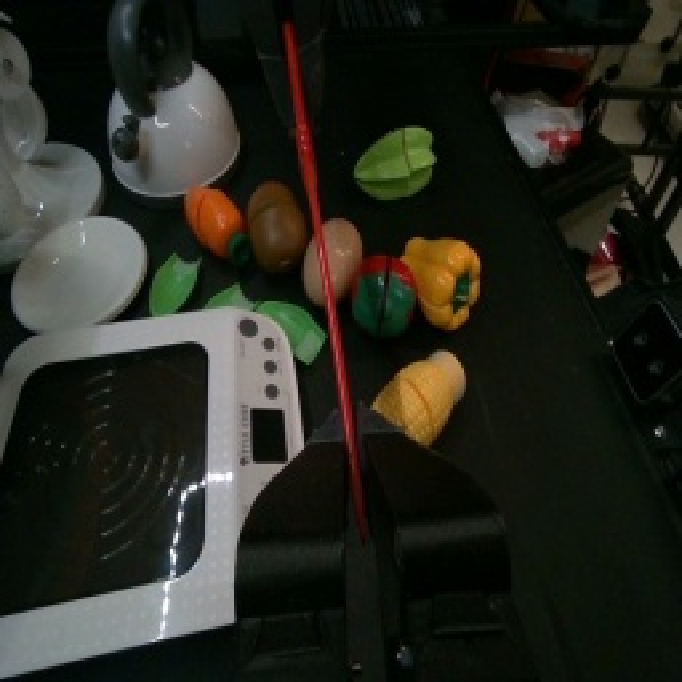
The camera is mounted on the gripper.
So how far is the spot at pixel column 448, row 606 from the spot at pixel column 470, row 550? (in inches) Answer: 0.3 in
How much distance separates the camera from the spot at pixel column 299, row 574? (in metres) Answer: 0.070 m
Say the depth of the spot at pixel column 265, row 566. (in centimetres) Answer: 7.1 cm
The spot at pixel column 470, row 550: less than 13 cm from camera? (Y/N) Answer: Y
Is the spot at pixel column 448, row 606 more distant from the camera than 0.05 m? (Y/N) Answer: Y
